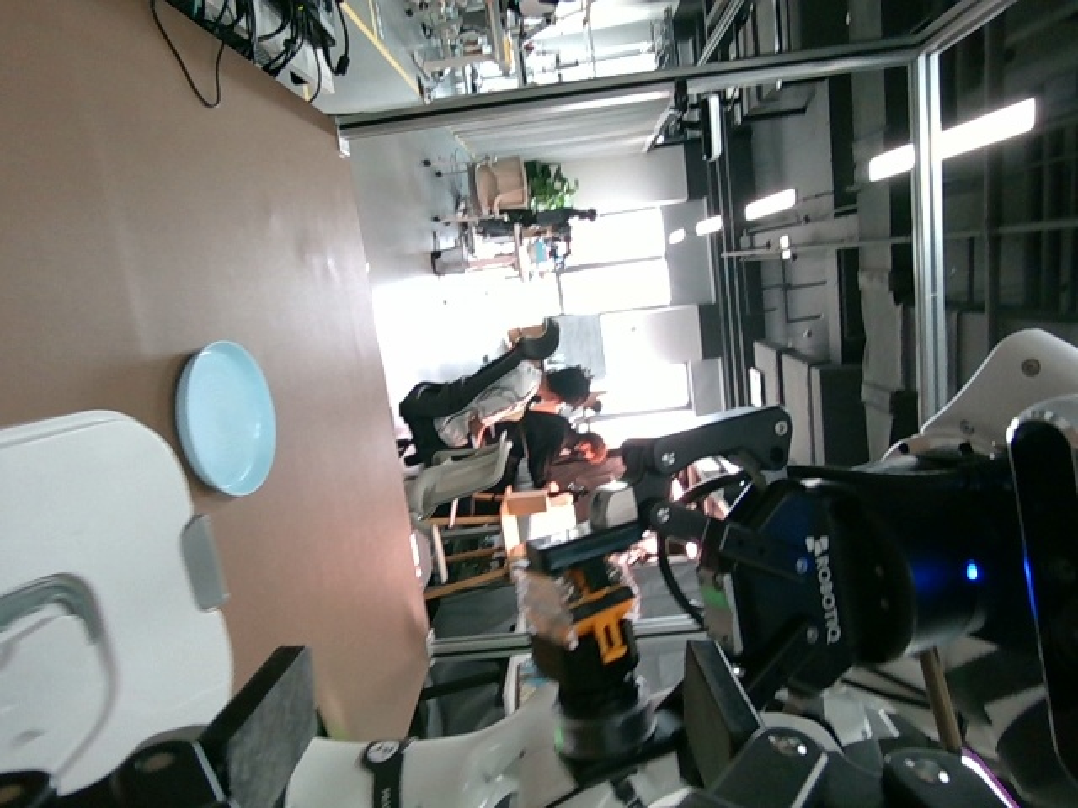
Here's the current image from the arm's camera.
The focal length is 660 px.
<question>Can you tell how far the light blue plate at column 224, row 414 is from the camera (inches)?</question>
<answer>30.7in</answer>
